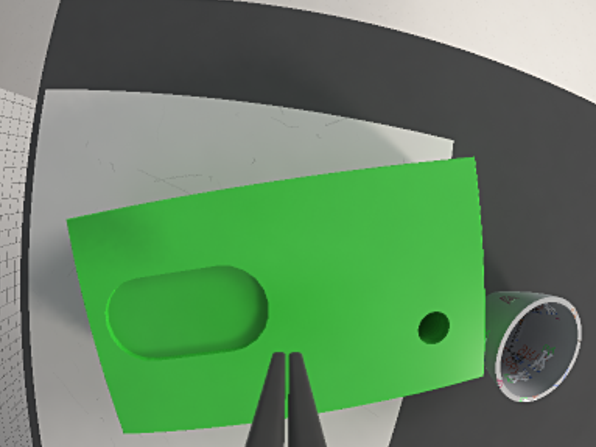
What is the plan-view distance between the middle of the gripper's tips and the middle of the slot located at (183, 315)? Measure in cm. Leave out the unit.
4.0
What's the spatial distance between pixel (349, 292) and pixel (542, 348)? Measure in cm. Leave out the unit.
16.3
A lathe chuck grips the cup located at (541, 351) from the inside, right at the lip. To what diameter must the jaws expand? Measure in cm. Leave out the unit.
5.9
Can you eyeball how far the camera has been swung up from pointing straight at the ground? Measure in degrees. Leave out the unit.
7
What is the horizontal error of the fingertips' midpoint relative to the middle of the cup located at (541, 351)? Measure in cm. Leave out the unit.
15.4
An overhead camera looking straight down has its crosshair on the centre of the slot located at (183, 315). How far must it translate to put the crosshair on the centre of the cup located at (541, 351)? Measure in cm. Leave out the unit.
19.4
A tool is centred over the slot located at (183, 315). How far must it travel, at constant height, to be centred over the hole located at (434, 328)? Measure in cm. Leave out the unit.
10.9
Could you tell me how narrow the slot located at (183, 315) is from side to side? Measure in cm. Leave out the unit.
3.7
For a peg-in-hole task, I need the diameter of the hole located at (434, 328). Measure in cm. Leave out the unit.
1.6
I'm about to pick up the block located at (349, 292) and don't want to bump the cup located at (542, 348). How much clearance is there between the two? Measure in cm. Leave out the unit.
1.9
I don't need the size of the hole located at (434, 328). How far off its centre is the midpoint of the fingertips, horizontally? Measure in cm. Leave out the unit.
6.8
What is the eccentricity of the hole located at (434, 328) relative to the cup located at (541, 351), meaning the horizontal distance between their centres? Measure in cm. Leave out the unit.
8.7
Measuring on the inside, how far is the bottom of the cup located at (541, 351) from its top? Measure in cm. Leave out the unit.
4.8
